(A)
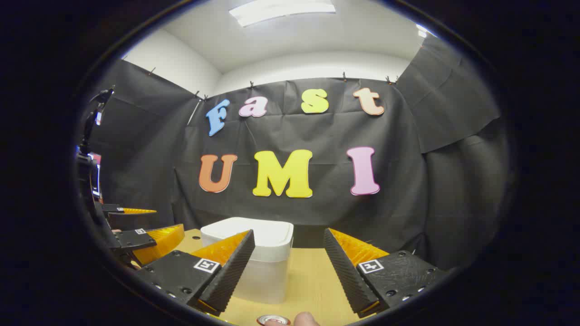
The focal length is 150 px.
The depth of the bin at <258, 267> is 218mm.
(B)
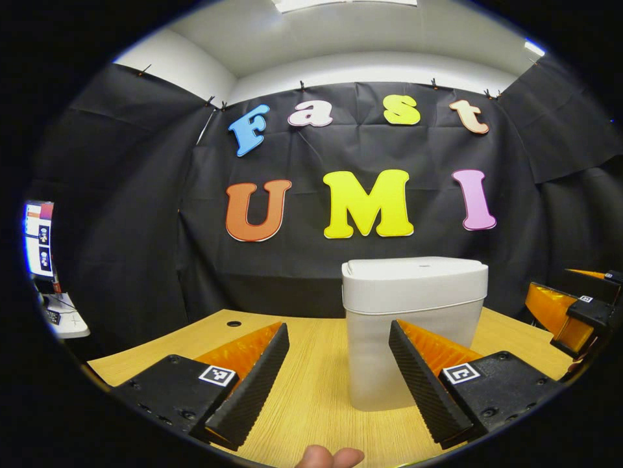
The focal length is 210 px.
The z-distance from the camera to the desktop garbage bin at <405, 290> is 172mm.
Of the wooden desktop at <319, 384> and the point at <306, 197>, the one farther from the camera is the point at <306, 197>.
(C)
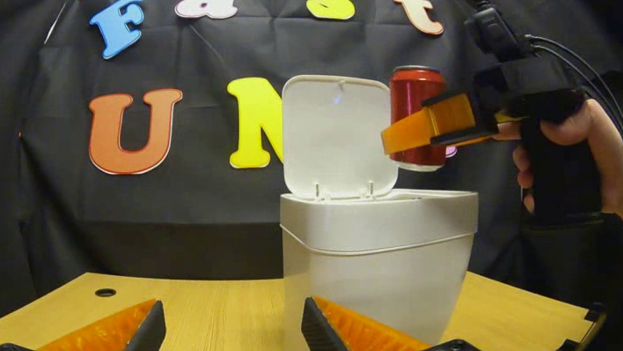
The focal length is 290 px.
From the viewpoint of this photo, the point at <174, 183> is 644mm away.
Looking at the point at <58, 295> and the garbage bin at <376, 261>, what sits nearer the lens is the garbage bin at <376, 261>.
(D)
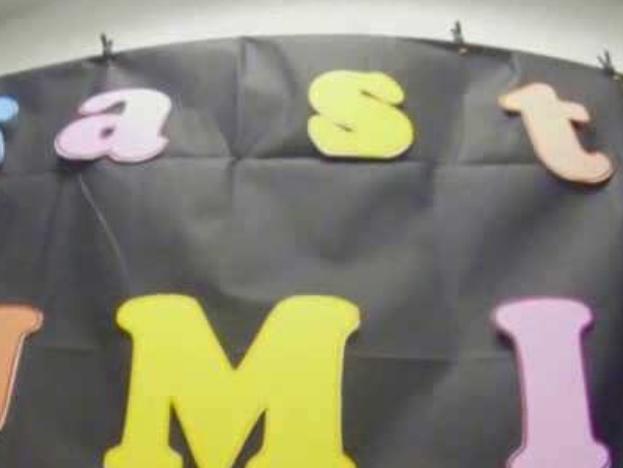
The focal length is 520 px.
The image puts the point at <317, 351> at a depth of 668mm.
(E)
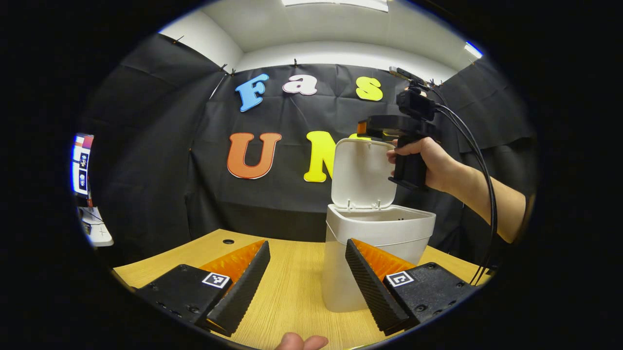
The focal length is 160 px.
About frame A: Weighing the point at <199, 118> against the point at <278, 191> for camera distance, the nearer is the point at <278, 191>.
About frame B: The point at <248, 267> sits 756mm from the camera.
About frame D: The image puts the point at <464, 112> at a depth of 934mm.
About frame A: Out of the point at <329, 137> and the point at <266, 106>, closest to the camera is the point at <329, 137>.
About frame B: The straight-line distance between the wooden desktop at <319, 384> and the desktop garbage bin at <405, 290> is 295mm.
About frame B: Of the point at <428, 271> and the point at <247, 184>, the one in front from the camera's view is the point at <428, 271>.
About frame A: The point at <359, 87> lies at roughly 834mm from the camera.
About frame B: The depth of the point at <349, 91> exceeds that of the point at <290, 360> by 402mm.
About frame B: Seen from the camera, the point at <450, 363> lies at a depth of 67mm.
